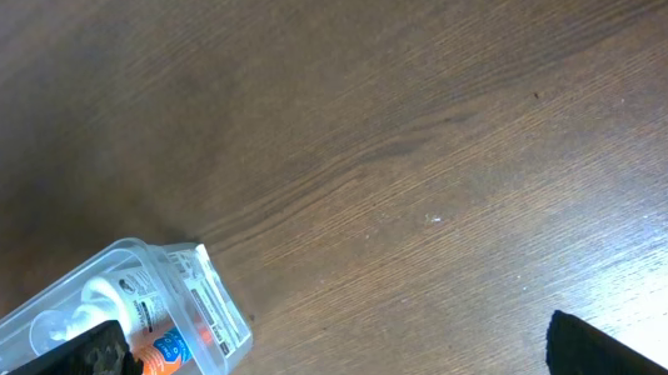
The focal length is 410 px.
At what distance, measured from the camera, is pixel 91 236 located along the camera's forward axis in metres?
0.39

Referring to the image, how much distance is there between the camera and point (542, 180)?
0.32 meters

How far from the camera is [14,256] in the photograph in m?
0.40

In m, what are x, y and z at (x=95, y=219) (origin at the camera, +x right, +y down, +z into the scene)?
(-0.234, 0.031, 0.389)

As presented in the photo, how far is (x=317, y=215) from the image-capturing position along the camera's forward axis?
0.35m

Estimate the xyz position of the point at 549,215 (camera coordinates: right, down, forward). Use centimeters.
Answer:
(16.9, 2.2, 32.2)

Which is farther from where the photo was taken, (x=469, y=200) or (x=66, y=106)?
(x=66, y=106)

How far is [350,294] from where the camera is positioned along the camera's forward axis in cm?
34.6

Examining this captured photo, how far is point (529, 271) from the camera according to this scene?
0.32 meters

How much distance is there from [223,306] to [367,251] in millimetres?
132

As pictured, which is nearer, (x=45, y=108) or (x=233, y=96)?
(x=233, y=96)

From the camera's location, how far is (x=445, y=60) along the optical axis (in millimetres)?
337

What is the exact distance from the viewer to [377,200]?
34.4 cm

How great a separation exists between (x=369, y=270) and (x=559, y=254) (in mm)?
149

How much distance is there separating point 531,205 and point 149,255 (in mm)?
289

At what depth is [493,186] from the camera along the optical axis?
0.33 meters

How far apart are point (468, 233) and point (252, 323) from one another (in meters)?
0.20

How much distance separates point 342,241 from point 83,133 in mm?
278

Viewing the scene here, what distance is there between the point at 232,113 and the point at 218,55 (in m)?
0.06

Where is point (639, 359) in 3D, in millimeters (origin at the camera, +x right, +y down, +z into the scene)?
(51, 29, 69)

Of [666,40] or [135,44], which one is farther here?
[135,44]
